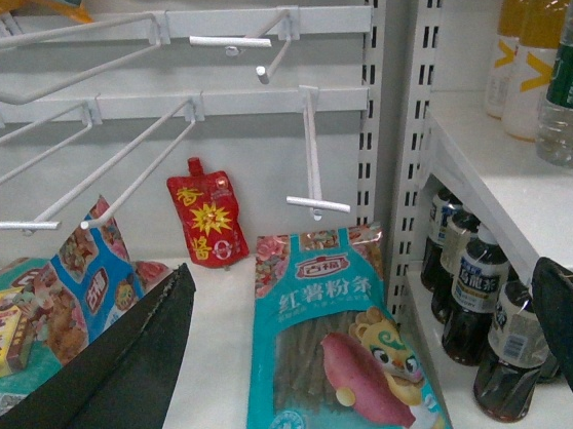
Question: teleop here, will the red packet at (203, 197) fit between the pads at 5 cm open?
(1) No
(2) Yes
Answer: 1

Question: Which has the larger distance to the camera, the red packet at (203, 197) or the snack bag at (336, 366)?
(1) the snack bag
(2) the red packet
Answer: 2

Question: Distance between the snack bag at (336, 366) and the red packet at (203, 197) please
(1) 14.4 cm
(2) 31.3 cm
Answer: 2

